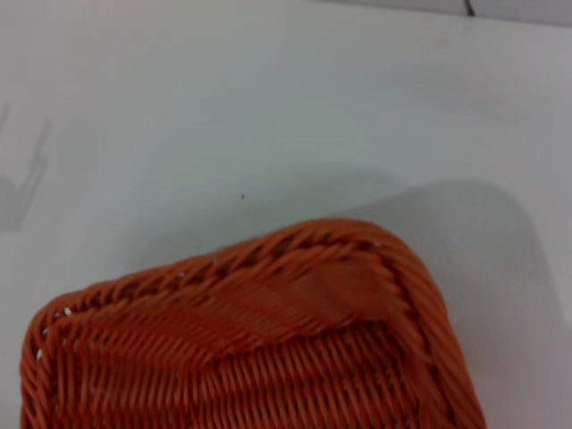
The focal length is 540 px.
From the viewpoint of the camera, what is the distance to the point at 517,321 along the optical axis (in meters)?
0.245

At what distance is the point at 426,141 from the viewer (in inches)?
10.96

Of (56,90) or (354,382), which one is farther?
(56,90)

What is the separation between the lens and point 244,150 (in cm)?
33.1

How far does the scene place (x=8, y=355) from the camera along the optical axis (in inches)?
15.95

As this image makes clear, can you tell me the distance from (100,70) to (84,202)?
0.102 metres

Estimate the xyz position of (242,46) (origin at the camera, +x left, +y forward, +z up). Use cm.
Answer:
(3.2, 34.8, 10.8)

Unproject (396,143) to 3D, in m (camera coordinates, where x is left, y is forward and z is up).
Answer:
(-0.055, 0.286, 0.038)

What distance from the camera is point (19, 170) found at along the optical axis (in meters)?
0.436

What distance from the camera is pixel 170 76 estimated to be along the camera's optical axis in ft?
1.229

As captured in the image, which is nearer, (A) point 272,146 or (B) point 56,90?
(A) point 272,146

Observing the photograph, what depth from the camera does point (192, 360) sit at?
11.82 inches

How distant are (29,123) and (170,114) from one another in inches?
5.83

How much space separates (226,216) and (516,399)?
18.2 cm

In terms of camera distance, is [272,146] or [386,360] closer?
[386,360]

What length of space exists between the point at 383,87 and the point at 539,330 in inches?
5.70

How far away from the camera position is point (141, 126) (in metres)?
0.379

